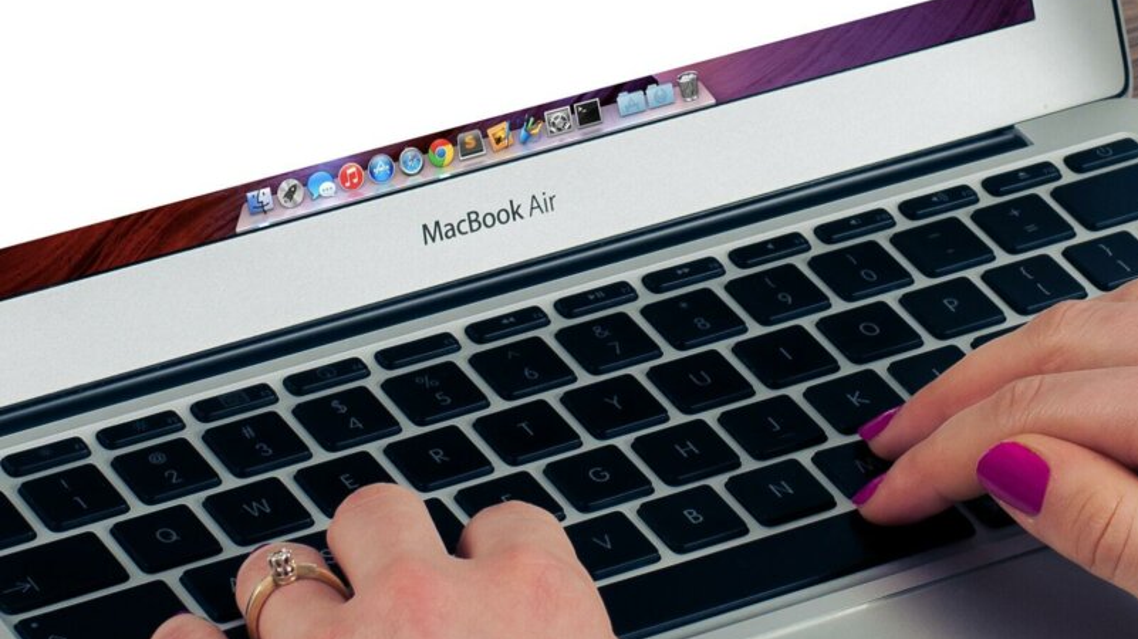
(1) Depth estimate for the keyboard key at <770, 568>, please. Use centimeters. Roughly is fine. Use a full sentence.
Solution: The keyboard key at <770, 568> appears at a camera distance of 67 centimeters.
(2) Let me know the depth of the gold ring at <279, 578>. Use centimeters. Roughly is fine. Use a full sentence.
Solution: The gold ring at <279, 578> is at a depth of 64 centimeters.
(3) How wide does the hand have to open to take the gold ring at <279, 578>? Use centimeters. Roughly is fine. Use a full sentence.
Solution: The estimated width of the gold ring at <279, 578> is 2 centimeters.
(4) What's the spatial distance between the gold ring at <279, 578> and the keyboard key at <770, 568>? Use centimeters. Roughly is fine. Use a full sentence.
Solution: The vector from the gold ring at <279, 578> to the keyboard key at <770, 568> has a length of 10 centimeters.
